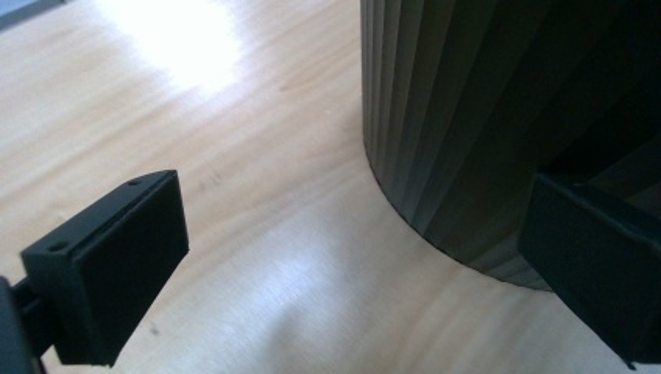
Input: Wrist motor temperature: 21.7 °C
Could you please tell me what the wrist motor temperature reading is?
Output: The wrist motor temperature is 21.7 °C.
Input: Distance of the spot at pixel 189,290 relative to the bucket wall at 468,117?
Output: About 153 mm.
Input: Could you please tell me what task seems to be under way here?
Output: The gripper seems to be reaching towards a dark, ridged object, perhaps to grasp it.
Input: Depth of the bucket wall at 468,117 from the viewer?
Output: About 91 mm.
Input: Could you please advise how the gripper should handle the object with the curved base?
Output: Grip its side gently and keep it upright.
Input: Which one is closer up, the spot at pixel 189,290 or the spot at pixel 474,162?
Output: The spot at pixel 474,162.
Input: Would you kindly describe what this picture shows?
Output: Two black gripper fingers are open above a light wood-grain surface, with a large dark object with vertical ridges and a curved base standing at the right.
